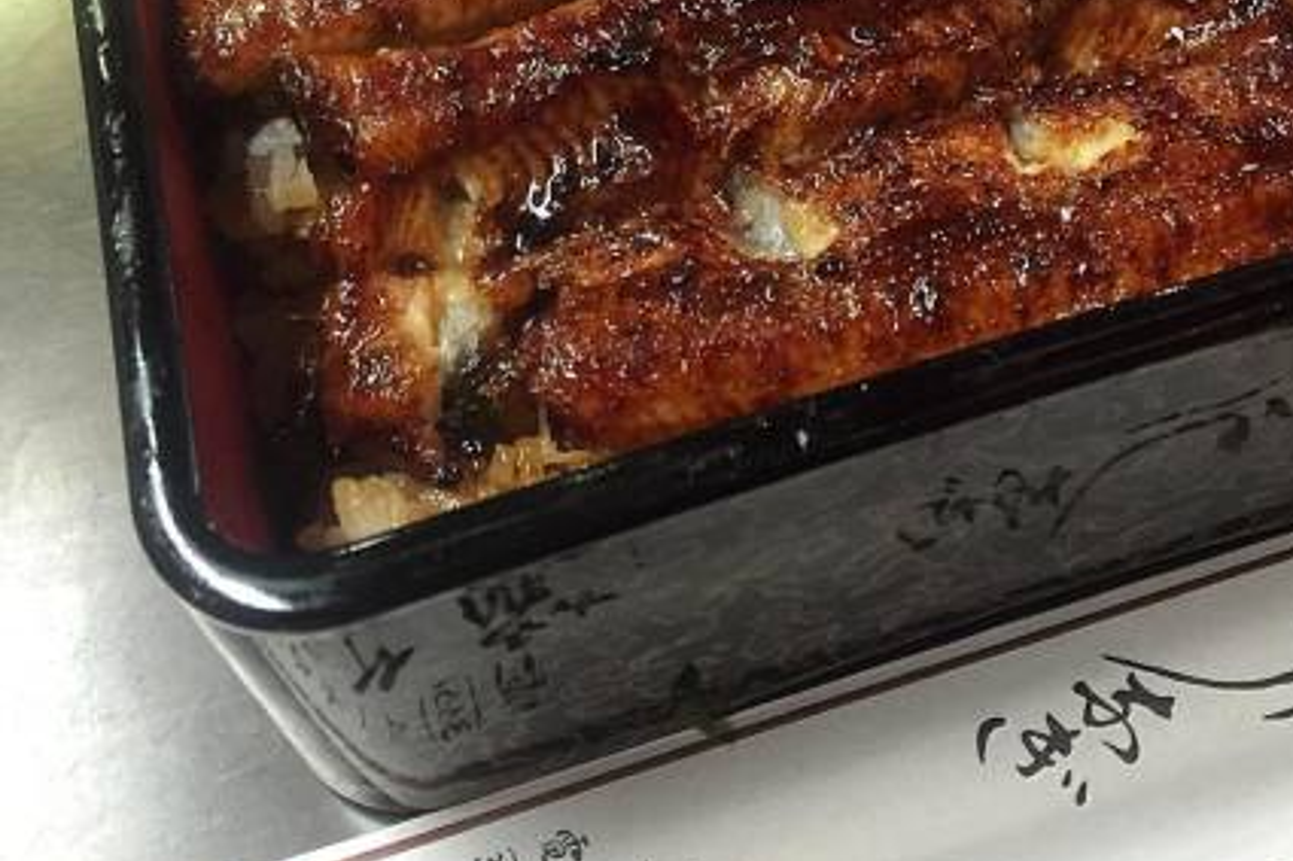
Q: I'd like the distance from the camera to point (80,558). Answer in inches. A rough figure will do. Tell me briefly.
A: Point (80,558) sits 15 in from the camera.
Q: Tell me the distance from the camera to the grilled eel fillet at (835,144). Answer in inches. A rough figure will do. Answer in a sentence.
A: The scene depth at the grilled eel fillet at (835,144) is 14 in.
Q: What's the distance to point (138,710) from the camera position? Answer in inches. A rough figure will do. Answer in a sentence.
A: Seen from the camera, point (138,710) lies at a depth of 14 in.
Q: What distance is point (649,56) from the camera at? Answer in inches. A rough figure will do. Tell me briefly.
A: In camera coordinates, point (649,56) has a depth of 14 in.
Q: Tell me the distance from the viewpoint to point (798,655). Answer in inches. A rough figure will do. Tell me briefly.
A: The picture puts point (798,655) at a depth of 14 in.
